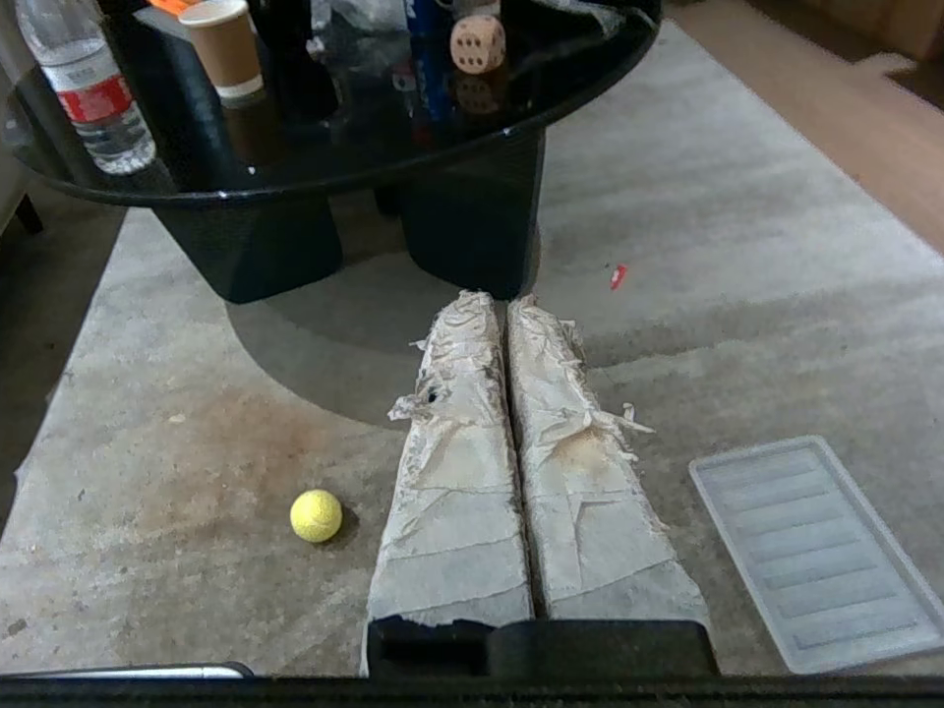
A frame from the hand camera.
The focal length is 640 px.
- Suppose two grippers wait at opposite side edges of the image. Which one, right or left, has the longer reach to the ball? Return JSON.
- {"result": "right"}
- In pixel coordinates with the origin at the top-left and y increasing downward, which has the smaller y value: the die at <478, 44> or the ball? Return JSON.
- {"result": "the die"}
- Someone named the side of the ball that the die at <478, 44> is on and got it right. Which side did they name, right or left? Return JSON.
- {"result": "right"}
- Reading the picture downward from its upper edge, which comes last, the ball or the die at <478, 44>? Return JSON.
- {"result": "the ball"}
